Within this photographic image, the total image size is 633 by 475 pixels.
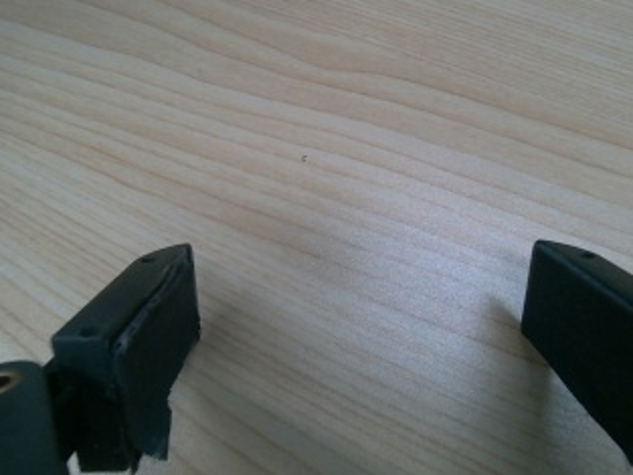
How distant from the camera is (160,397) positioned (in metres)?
0.07

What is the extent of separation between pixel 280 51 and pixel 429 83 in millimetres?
52

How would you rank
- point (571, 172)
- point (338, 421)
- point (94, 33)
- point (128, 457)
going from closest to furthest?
point (128, 457) < point (338, 421) < point (571, 172) < point (94, 33)

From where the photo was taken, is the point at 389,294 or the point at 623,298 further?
the point at 389,294

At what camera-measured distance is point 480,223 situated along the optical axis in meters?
0.12

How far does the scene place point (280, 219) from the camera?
0.12 m

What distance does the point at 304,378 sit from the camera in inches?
3.89

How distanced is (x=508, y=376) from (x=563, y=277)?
0.105 ft

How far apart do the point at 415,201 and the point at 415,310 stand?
32mm

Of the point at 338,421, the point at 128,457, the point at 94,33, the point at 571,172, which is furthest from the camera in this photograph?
the point at 94,33

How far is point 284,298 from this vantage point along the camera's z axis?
0.11 meters

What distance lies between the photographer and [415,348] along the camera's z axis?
10.2 centimetres

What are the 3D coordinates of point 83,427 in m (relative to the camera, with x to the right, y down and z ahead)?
(-0.032, 0.027, 0.061)

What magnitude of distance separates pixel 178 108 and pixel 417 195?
0.08m

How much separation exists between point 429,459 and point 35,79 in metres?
0.16

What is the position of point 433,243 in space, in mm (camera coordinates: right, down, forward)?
(31, 2, 115)

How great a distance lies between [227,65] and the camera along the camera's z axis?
0.488 ft

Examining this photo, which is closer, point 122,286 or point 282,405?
point 122,286

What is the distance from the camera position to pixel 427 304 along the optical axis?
0.350ft

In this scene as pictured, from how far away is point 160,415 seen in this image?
0.237 ft

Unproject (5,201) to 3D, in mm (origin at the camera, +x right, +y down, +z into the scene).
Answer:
(-87, -10, 124)

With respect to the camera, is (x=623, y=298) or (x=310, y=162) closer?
(x=623, y=298)

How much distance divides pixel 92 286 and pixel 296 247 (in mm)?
52
